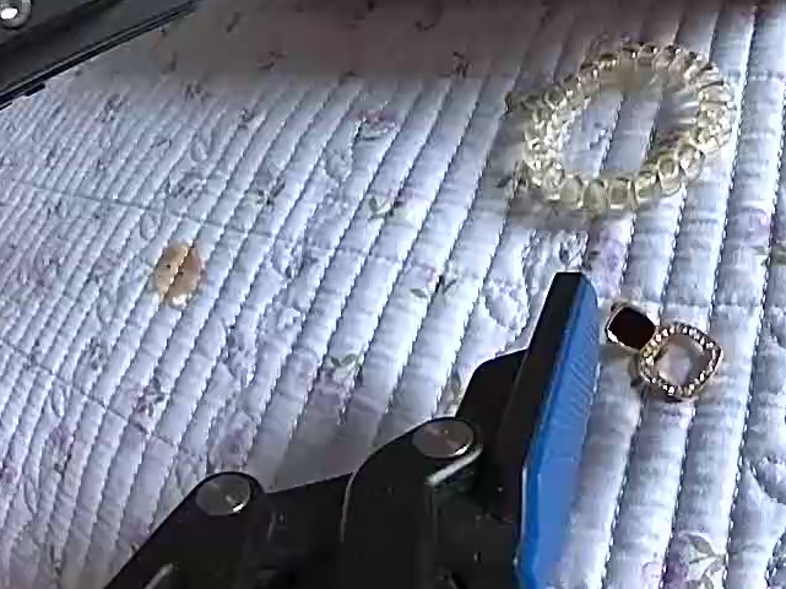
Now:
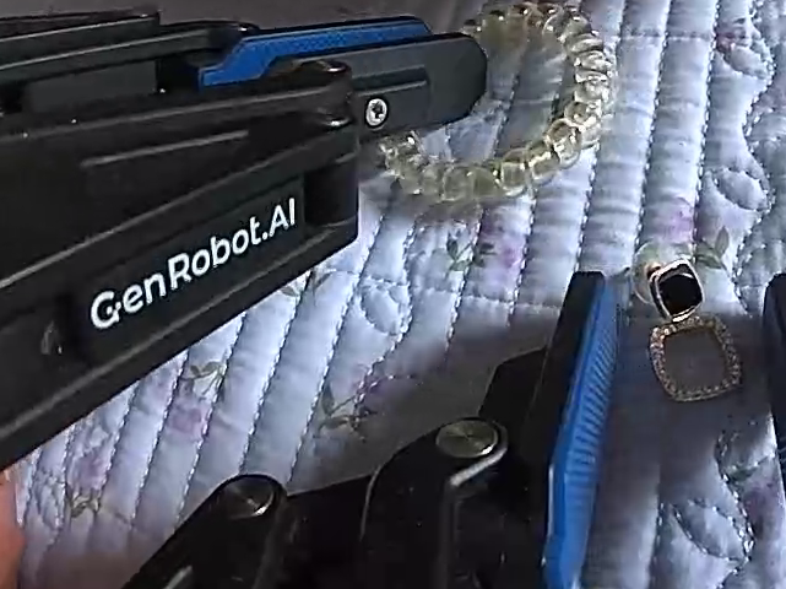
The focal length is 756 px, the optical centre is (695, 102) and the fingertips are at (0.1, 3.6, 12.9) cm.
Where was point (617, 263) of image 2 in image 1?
[705, 264]
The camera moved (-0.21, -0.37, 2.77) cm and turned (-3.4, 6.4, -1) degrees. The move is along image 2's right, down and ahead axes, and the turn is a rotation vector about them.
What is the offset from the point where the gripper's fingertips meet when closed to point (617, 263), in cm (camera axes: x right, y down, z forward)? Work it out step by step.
Same point in image 1: (705, 264)
Lens distortion: small
Corrected for the turn = (705, 264) rotated by (3.4, -6.4, 1) degrees = (618, 218)
Shift in y = 218 − 263 = -45 px
Pixels from centre = 218 − 102 = 116 px
Depth = (focal length × move down − pixels from centre × move ahead) ÷ shift = (756 × (-0.37) − 116 × 2.77) ÷ (-45) = (-279.72 − 321.32) ÷ (-45) = -601.04 ÷ (-45) = 13.4 cm
Right of the camera = (x − centre x) × depth ÷ focal length = (617 − 695) × 13.4 ÷ 756 = -1.4 cm
Down from the camera = (y − centre y) × depth ÷ focal length = (263 − 102) × 13.4 ÷ 756 = 2.9 cm
From the fingertips = (right, down, depth) − fingertips = (-1.4, 2.9, 13.4) − (0.1, 3.6, 12.9) = (-1.5, -0.7, 0.5) cm
Between the fingers? maybe
